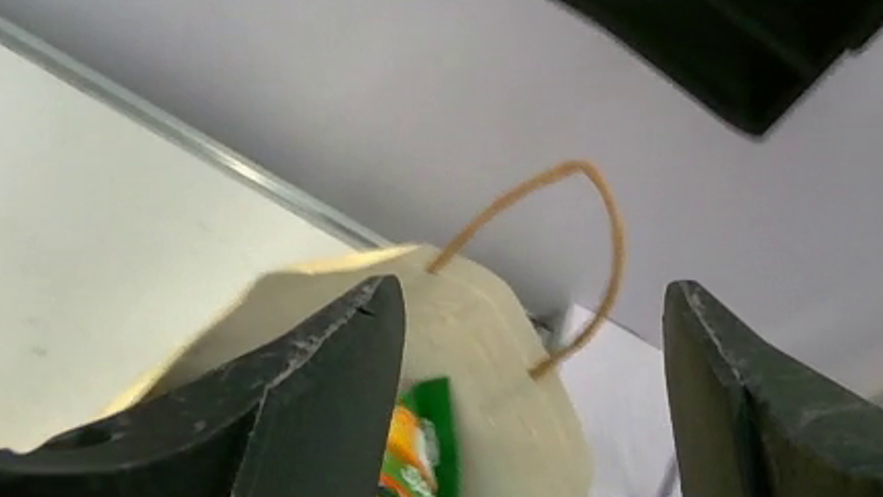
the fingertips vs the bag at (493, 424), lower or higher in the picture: higher
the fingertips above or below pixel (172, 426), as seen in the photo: above
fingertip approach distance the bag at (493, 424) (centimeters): 8.1
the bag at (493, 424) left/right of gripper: left
